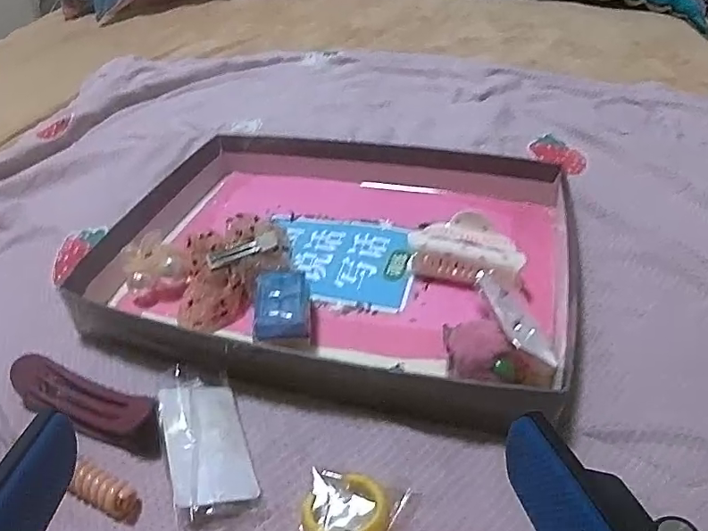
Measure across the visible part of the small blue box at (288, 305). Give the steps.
True size: about 3.2 cm
Opposite edges: (254, 305), (310, 305)
Size in the image = 310 - 254 = 56 px
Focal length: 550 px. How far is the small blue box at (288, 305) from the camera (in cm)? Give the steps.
Distance from the camera = focal length * true size / size in the image = 550 * 3.2 / 56 = 31.4 cm
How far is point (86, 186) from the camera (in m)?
0.497
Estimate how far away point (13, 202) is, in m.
0.488
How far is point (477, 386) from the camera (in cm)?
23.6
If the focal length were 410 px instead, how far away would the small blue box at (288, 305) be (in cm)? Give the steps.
Distance from the camera = focal length * true size / size in the image = 410 * 3.2 / 56 = 23.4 cm
